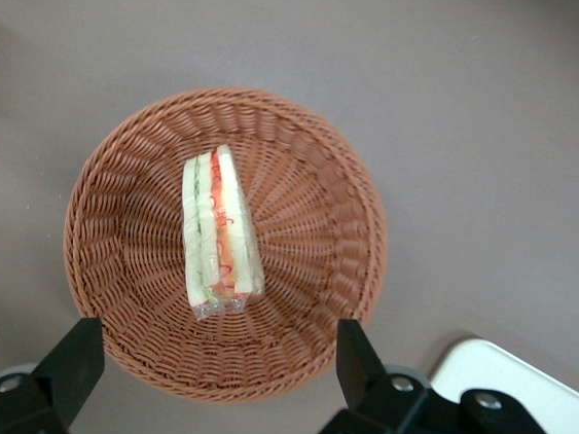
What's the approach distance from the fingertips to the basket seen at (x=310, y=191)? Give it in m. 0.240 m
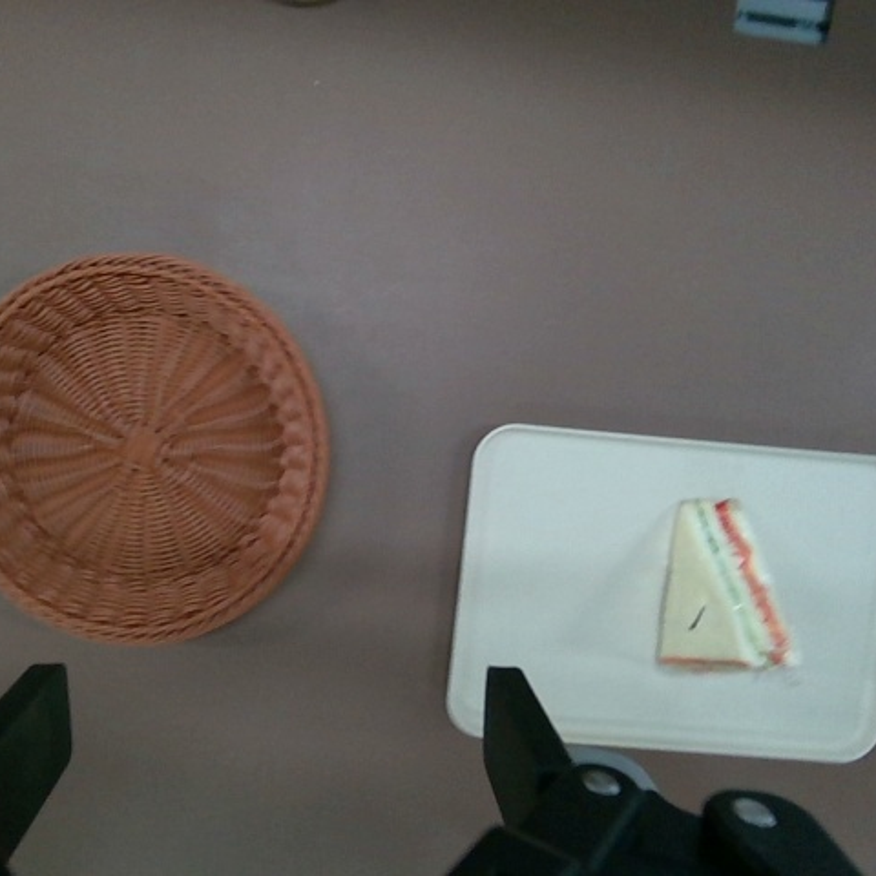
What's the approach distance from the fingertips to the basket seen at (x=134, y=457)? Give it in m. 0.406 m
